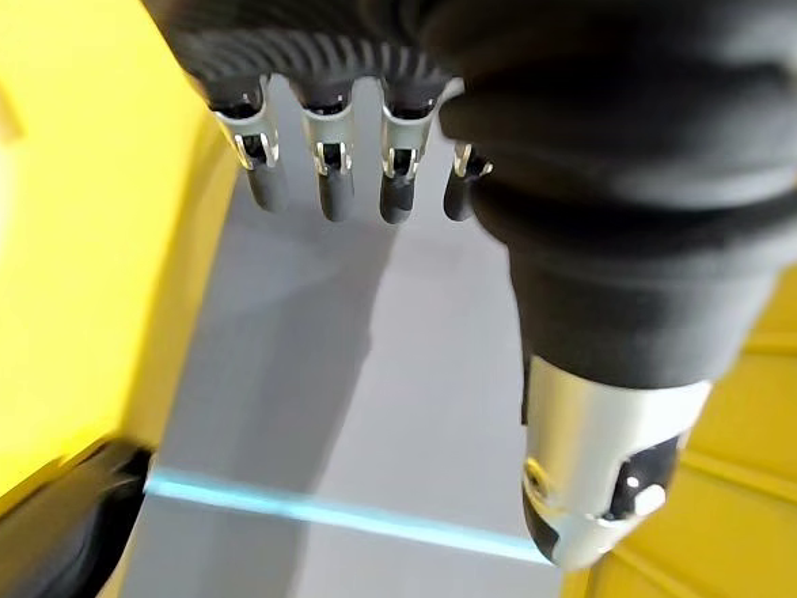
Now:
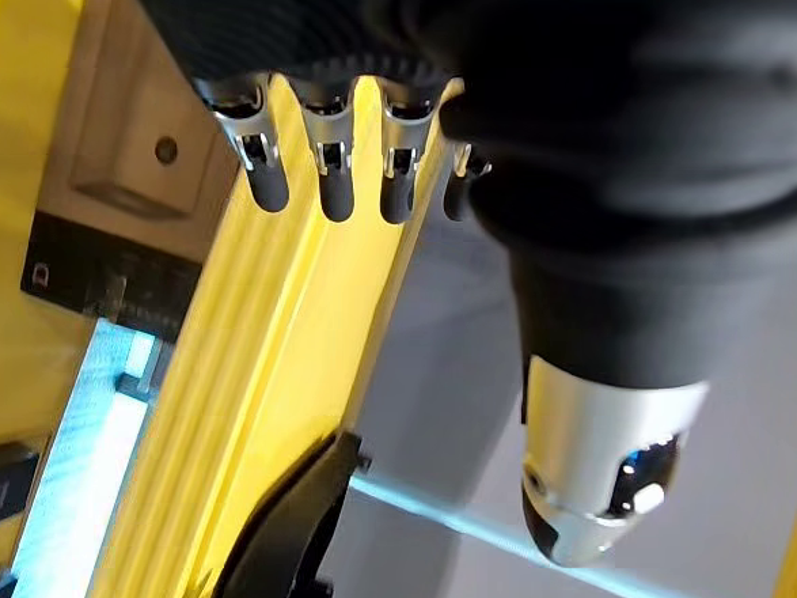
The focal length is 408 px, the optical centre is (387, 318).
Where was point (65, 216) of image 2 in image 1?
out of view
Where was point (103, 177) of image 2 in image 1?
out of view
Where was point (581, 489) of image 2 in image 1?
on the gripper
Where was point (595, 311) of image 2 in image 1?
on the gripper
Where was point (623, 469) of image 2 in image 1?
on the gripper
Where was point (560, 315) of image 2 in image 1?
on the gripper
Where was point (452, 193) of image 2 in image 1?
on the gripper
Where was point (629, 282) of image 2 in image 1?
on the gripper
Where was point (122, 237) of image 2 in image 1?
out of view
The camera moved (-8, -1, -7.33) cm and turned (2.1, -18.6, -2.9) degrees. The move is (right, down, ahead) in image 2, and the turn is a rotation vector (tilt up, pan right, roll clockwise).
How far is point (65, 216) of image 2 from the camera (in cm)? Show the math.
In image 1: out of view, so can't triangulate
Estimated depth ≈ 47.8 cm
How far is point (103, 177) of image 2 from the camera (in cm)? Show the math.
In image 1: out of view, so can't triangulate
Estimated depth ≈ 47.3 cm
